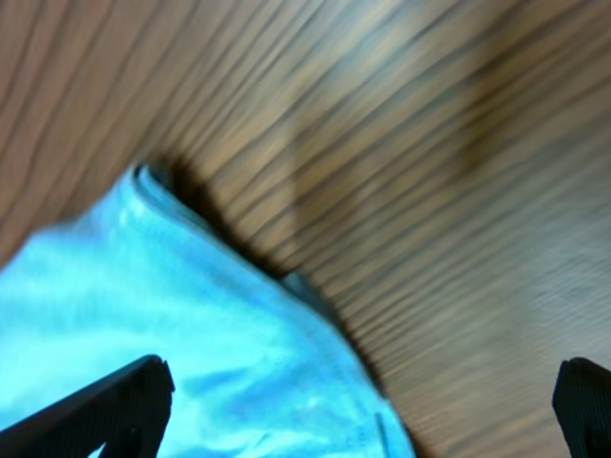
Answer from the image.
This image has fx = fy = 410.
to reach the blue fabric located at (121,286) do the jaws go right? no
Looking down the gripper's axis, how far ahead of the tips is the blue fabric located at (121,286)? approx. 7.4 cm
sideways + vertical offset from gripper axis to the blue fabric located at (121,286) left by 10.2 cm; down by 2.3 cm
